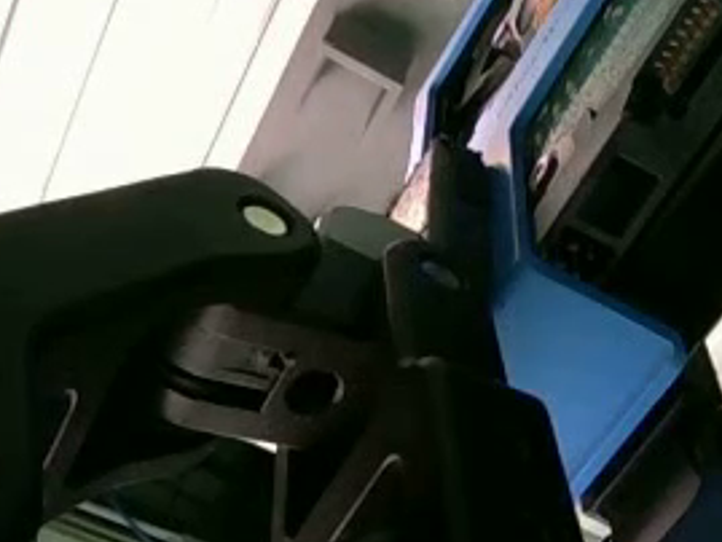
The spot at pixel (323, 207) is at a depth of 0.509 meters.
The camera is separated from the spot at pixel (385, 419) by 0.099 meters.
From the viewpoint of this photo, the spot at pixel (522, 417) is 0.094 meters away.
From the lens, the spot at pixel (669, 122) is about 0.123 meters away.
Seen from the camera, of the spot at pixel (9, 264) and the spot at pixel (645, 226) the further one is the spot at pixel (645, 226).
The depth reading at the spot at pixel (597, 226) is 0.129 meters.
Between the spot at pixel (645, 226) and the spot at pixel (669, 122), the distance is 0.013 meters.
